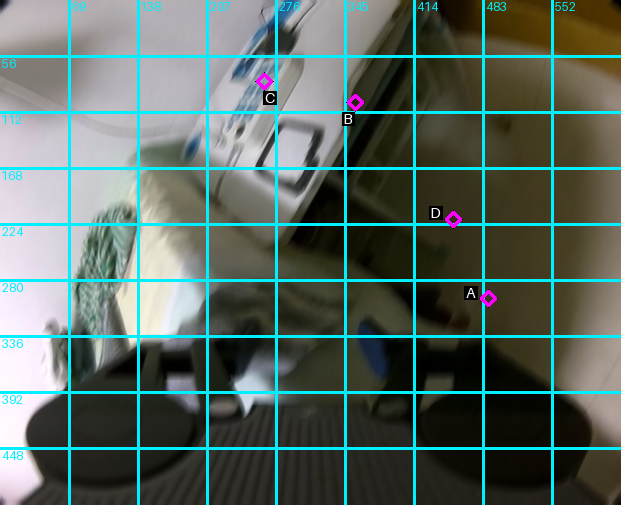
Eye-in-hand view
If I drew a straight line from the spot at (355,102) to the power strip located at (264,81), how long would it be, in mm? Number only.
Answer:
162
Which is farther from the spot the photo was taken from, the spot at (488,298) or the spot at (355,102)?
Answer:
spot at (488,298)
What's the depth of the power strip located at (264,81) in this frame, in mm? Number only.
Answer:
414
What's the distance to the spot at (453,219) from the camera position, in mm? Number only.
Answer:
819
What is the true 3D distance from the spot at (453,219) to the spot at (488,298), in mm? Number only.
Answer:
270
